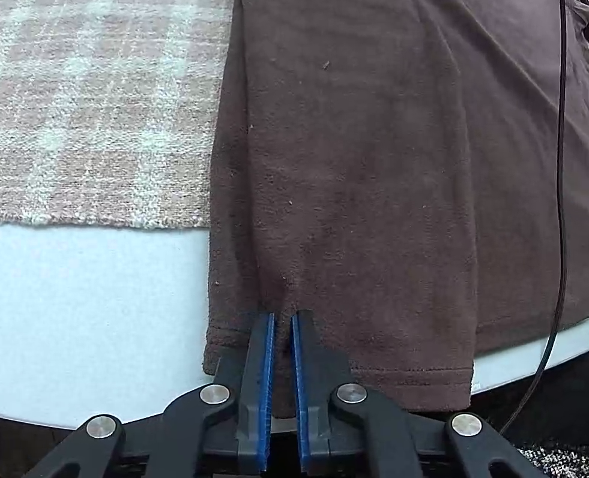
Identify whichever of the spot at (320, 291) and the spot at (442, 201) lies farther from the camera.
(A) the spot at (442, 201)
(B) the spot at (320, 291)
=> A
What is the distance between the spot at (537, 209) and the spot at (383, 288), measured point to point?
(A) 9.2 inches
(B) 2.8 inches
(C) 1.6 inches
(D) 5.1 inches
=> D
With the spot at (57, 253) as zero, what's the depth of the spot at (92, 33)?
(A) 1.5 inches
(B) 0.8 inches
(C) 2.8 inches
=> B
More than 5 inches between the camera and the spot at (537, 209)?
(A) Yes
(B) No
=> A
